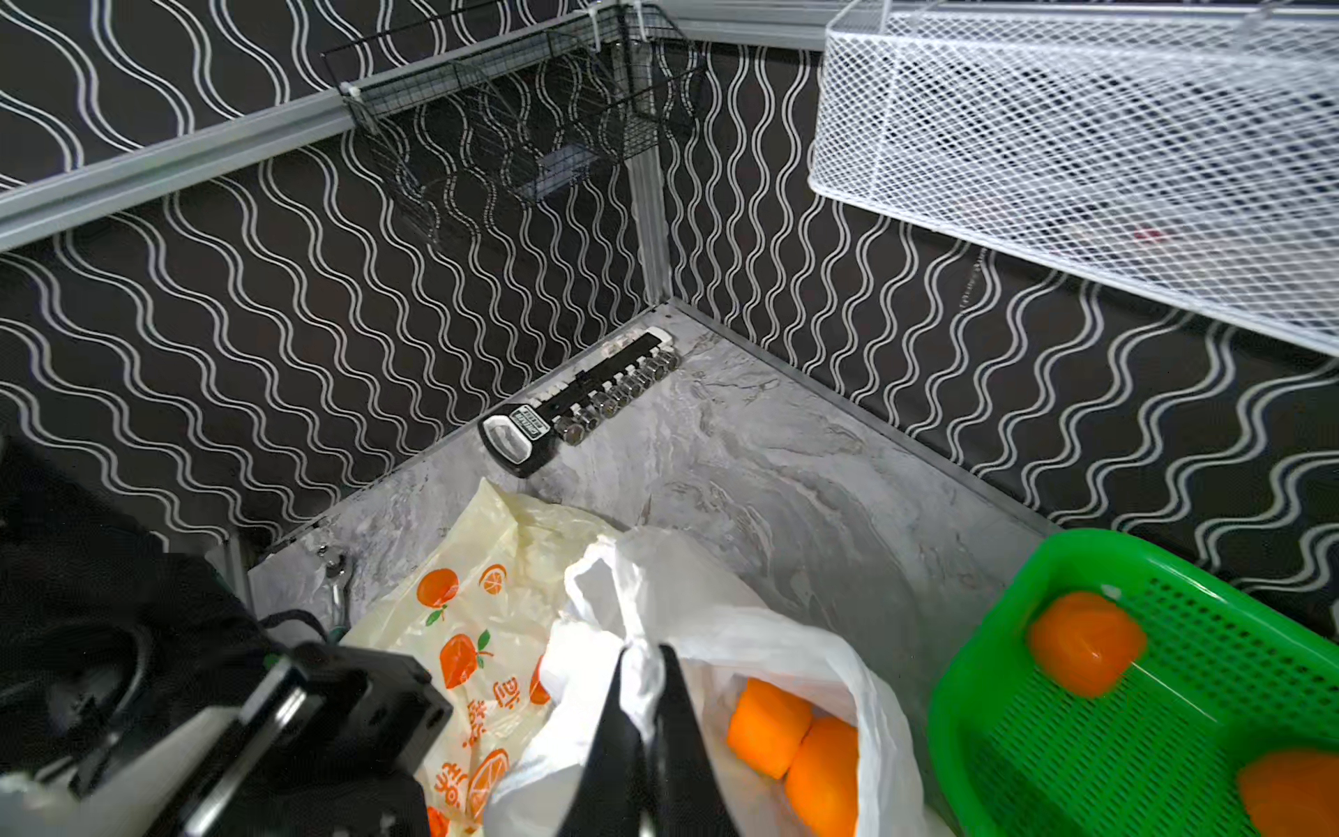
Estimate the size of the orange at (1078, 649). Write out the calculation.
Real size ≈ 7.4 cm
Edges: (1052, 679), (1118, 606)
Size in the image = sqrt((1118 - 1052)^2 + (679 - 606)^2) = 98 px
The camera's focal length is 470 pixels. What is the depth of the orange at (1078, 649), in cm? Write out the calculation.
Depth = focal length * real size / size in the image = 470 * 7.4 / 98 = 35.5 cm
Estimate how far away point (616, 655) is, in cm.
19.3
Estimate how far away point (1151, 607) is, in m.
0.380
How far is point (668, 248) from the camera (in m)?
0.836
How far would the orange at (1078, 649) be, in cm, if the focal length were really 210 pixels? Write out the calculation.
Depth = focal length * real size / size in the image = 210 * 7.4 / 98 = 15.9 cm
